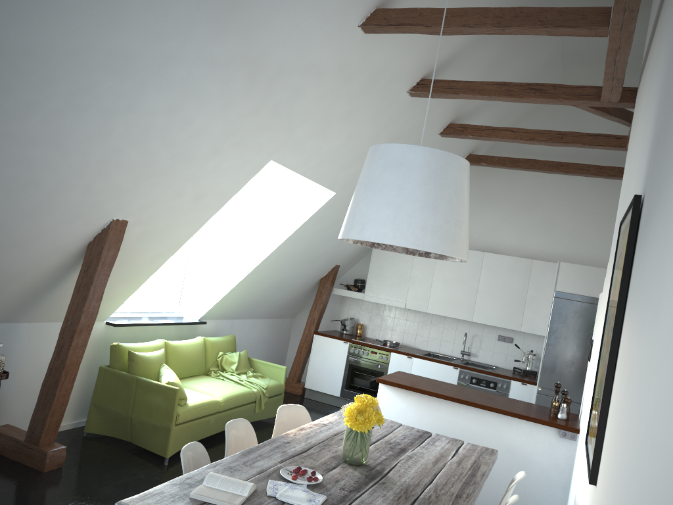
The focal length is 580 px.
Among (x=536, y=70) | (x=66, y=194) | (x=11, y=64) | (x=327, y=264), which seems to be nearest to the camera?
(x=11, y=64)

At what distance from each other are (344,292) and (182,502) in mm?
5942

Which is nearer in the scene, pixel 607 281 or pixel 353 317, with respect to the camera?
pixel 607 281

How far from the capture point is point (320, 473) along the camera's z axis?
2886 millimetres

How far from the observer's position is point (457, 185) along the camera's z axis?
9.48ft

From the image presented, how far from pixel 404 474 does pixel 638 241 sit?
1684mm

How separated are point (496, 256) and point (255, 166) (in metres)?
3.87

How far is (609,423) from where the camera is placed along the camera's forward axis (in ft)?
7.24

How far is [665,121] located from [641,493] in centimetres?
135

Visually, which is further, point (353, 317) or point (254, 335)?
point (353, 317)

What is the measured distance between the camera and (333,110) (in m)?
4.79

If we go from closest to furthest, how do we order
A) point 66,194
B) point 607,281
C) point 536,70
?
point 66,194, point 607,281, point 536,70

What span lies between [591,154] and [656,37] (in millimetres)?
4469

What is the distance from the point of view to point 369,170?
297 cm

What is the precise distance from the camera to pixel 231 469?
2.71 meters

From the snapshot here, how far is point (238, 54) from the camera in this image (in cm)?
360

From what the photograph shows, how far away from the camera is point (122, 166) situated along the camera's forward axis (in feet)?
12.3

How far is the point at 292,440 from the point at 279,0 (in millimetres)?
2564

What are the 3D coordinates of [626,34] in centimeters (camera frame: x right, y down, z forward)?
(174, -131, 350)

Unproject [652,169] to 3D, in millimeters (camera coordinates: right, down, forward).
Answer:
(1192, -313, 2196)

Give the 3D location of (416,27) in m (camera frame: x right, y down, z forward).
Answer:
(0.54, -1.52, 3.94)

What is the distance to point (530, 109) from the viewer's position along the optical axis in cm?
779
